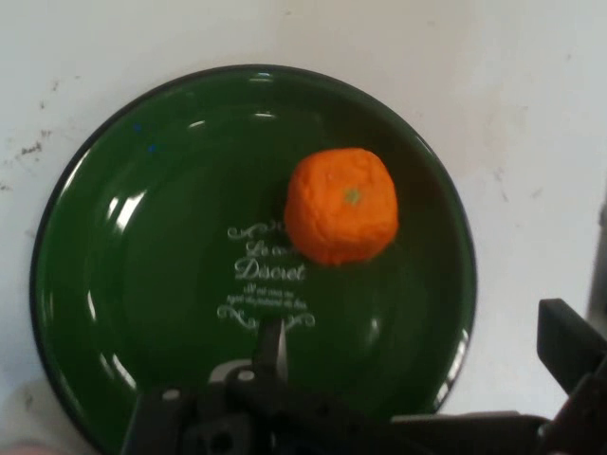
Operator: What's the depth to the spot at pixel (437, 114)?
a. 516 mm
b. 349 mm
Robot: b
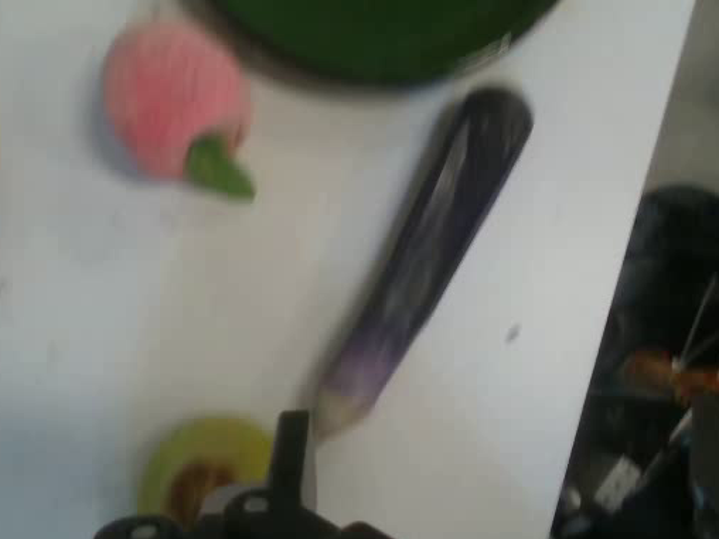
Operator: What's the depth to the spot at pixel (474, 412)?
a. 453 mm
b. 251 mm
Robot: a
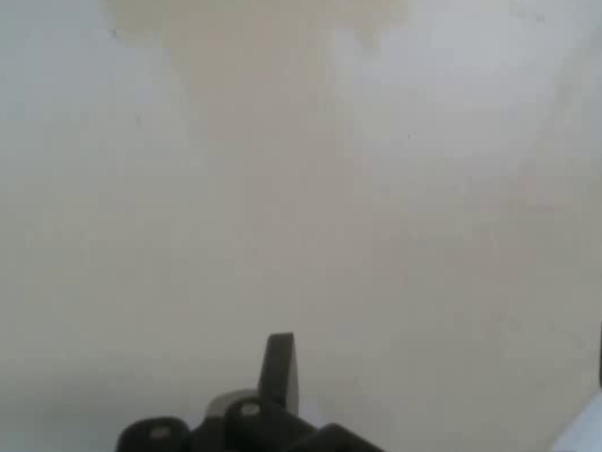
Operator: What's the depth to the spot at pixel (361, 102)?
a. 408 mm
b. 210 mm
Robot: a
